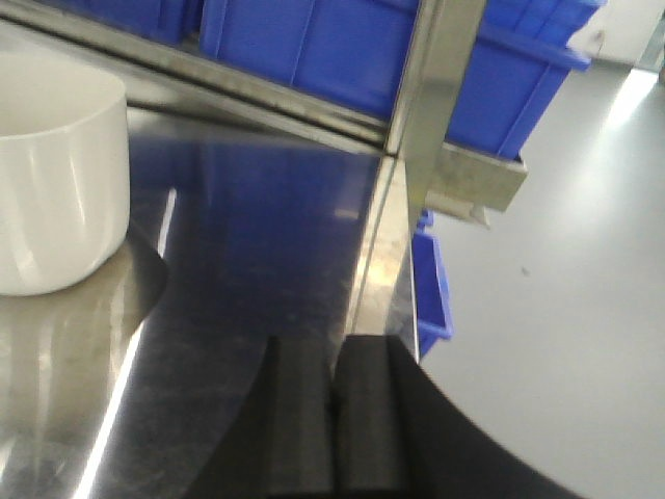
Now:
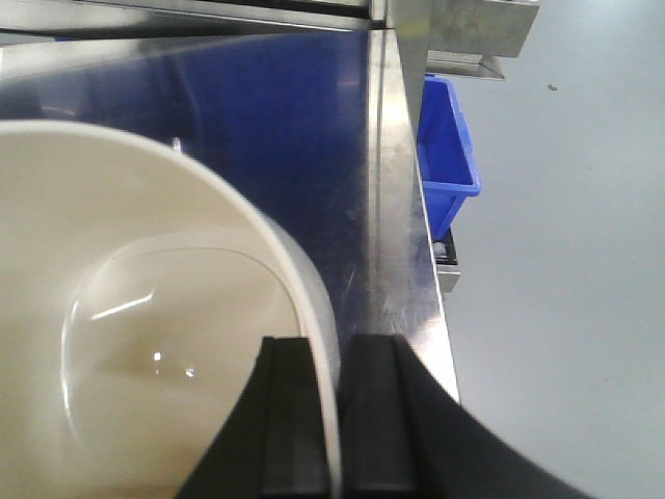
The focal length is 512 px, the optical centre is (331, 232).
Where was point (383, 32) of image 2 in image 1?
[394, 162]
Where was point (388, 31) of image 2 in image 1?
[398, 161]
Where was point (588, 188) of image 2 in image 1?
[553, 370]
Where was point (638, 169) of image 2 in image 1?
[601, 363]
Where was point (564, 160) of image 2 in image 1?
[532, 339]
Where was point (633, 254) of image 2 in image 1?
[592, 444]
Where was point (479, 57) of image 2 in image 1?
[470, 206]
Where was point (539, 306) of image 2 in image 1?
hidden
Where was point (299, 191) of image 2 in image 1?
[303, 259]
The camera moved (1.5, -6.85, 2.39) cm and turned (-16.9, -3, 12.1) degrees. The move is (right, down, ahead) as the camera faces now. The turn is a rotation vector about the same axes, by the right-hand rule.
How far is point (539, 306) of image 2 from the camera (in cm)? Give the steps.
Match in image 1: hidden, so can't triangulate
Depth by eye ~ 120.9 cm
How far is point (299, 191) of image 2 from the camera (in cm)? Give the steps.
Match in image 1: (303, 259)
Lens distortion: small
With the camera's turn undone = (303, 259) rotated by (16.9, 3, -12.1) degrees = (320, 109)
Parallax in y = 109 - 191 = -82 px
Pixels from centre = 109 - 232 = -123 px
Depth = (focal length * move down - pixels from centre * move ahead) / parallax = (512 * (-6.85) - (-123) * 2.39) / (-82) = (-3507.2 - (-293.97)) / (-82) = -3213.23 / (-82) = 39.2 cm
